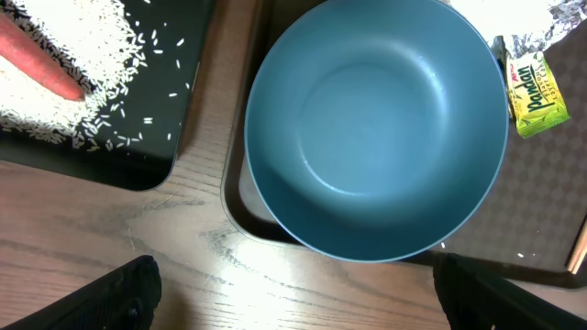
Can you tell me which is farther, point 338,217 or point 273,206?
point 338,217

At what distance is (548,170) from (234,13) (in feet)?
1.101

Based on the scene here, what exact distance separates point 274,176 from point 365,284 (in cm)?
15.3

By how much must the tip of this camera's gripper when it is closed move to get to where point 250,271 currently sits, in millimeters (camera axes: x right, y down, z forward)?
(-42, 68, 191)

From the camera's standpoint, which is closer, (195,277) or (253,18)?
(253,18)

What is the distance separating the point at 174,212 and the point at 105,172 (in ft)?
0.212

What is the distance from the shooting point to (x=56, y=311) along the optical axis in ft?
0.208

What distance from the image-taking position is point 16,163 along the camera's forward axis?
23.0 centimetres

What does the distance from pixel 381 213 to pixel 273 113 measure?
13.5 centimetres

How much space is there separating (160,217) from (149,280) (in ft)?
0.624

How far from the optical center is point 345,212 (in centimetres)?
27.7

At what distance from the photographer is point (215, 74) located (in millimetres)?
249

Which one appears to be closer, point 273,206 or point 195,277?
point 273,206

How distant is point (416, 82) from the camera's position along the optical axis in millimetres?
264

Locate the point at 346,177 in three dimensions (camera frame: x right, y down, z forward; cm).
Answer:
(4.7, 1.1, 27.5)

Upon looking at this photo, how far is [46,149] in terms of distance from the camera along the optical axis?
0.788 feet

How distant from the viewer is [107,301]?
74 millimetres

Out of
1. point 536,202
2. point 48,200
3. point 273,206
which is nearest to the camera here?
point 273,206

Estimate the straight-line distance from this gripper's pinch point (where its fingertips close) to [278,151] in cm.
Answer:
16.6

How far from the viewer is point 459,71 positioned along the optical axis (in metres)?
0.243

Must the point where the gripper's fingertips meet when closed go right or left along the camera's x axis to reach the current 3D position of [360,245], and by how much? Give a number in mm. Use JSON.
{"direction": "right", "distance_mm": 57}

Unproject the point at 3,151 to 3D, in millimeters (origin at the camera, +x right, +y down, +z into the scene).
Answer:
(-231, -11, 233)

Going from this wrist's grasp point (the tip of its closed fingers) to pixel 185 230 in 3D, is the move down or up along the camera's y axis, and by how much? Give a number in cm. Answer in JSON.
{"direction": "down", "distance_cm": 2.5}

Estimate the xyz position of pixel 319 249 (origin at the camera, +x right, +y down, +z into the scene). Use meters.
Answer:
(0.019, 0.066, 0.235)

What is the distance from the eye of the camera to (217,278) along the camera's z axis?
0.930ft

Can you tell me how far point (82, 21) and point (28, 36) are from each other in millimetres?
40

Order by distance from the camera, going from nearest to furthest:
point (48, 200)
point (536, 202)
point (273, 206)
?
1. point (273, 206)
2. point (48, 200)
3. point (536, 202)
